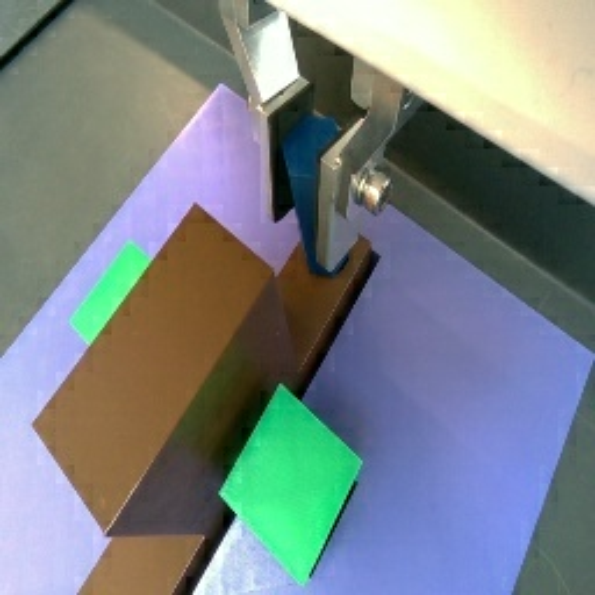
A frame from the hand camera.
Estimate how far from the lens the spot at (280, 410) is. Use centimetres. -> The spot at (280, 410) sits about 10.9 cm away.
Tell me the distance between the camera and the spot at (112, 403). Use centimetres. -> Somewhere near 8.2 cm.
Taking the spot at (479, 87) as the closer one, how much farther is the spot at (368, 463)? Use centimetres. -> It's 8.9 cm farther away.
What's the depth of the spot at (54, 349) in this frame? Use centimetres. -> It's 17.8 cm away.
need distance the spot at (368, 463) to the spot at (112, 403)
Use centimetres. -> It's about 10.7 cm.
